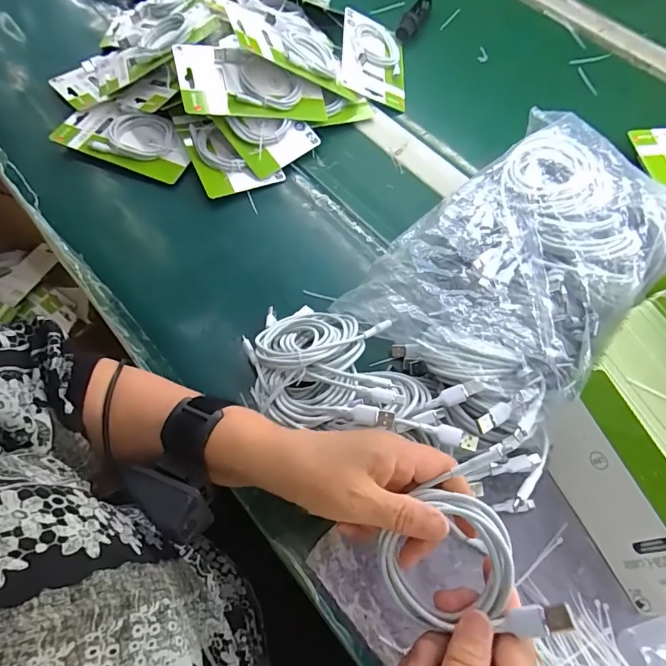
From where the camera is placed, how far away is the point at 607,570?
372 mm

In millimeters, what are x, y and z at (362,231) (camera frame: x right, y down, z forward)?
(35, -122, 535)

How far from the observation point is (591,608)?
35.4 cm

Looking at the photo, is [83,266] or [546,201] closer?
[546,201]

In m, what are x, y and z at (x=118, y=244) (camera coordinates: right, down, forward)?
(-0.269, -0.111, 0.565)

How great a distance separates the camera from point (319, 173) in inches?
22.64

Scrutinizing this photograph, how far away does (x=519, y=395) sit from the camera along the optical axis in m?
0.347

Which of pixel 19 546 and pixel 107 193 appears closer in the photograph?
pixel 19 546

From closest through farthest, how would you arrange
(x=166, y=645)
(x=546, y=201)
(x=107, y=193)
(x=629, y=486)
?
(x=166, y=645), (x=629, y=486), (x=546, y=201), (x=107, y=193)

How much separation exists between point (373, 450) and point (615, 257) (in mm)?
274

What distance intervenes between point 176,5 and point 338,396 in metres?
0.632

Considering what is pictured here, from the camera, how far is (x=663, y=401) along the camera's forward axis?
0.345 meters

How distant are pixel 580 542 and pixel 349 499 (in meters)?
0.258

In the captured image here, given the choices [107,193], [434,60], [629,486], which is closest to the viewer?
[629,486]

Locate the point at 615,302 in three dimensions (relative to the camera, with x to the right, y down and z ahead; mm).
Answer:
(243, -26, 381)

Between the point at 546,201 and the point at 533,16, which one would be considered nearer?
the point at 546,201

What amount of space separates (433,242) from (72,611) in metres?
0.362

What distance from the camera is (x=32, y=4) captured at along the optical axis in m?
0.825

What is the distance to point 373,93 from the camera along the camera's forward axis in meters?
0.629

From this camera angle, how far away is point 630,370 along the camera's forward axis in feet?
1.169

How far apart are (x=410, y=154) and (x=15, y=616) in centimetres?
59.0

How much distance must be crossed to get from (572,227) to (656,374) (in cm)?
14.3

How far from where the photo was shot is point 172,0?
65.8 cm
